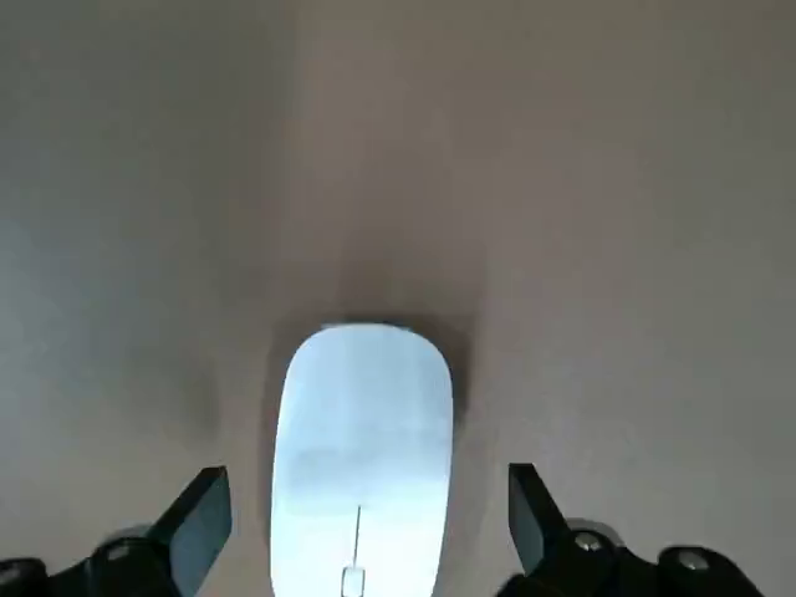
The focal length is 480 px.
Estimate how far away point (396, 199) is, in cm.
16.4
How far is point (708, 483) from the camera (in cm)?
17.9
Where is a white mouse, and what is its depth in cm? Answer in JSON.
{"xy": [361, 485], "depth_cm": 15.6}
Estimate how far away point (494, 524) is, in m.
0.177
